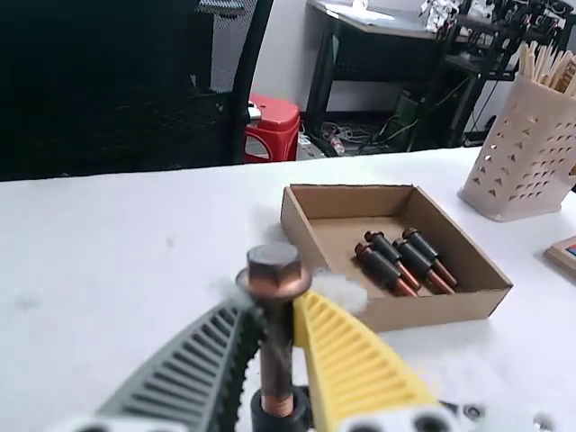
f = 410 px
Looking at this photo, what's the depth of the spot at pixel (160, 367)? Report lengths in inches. Estimated at 3.6 in.
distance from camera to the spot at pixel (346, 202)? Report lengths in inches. 17.0 in.
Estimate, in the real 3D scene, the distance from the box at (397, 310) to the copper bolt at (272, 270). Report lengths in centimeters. 22.0 cm or so.
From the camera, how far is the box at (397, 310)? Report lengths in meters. About 0.307 m.
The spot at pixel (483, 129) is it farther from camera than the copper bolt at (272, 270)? Yes.
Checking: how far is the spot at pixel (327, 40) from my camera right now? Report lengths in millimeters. The camera is 2024 mm from the spot at pixel (327, 40).
